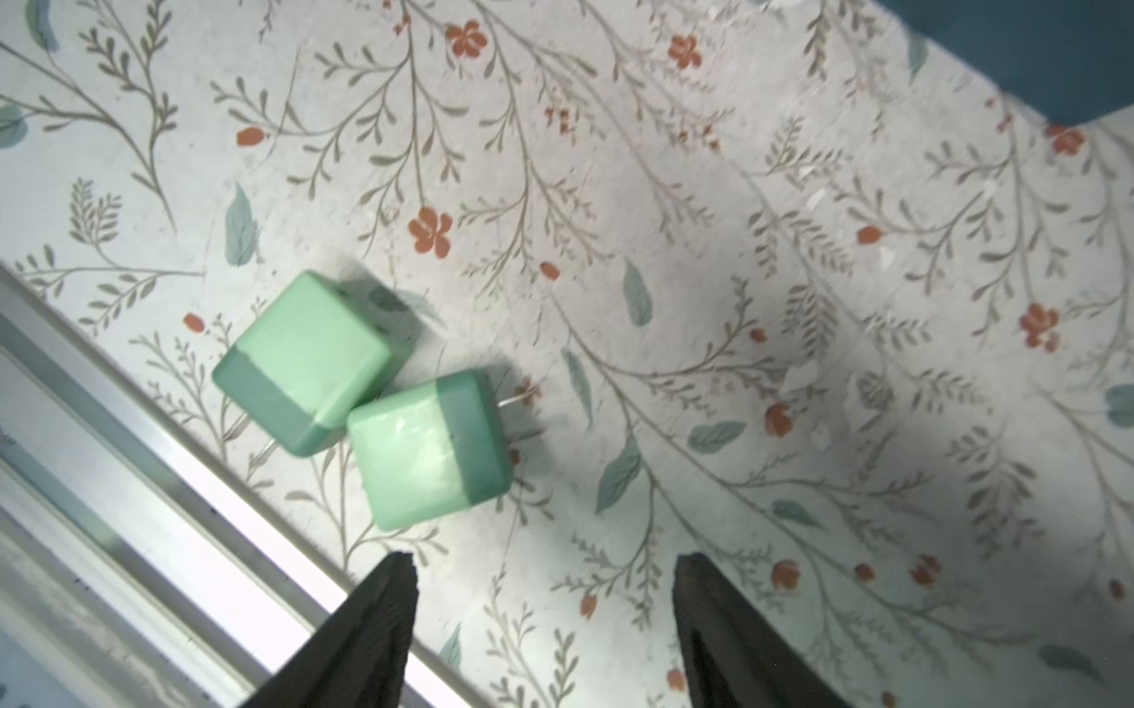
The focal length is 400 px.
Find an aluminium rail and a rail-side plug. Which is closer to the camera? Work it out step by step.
Aluminium rail: pixel (153, 484), depth: about 15.0 cm
Rail-side plug: pixel (306, 362), depth: about 12.7 cm
Depths: 12.7 < 15.0
Closer to the camera: rail-side plug
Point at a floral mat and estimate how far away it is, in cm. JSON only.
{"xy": [736, 275], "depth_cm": 16.0}
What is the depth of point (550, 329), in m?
0.157
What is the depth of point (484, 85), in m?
0.158
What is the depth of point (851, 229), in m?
0.162
